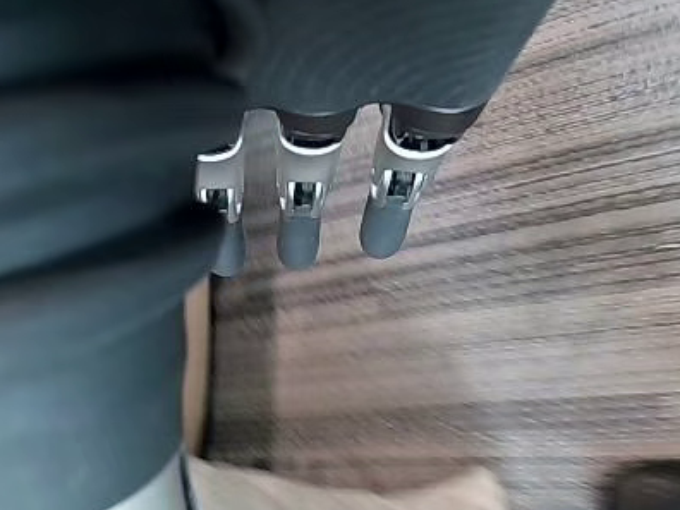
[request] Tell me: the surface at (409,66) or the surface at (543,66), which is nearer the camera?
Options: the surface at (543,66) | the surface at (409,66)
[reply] the surface at (409,66)
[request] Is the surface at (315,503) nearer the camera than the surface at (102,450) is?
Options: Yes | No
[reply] No
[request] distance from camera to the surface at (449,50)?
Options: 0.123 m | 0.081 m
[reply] 0.081 m
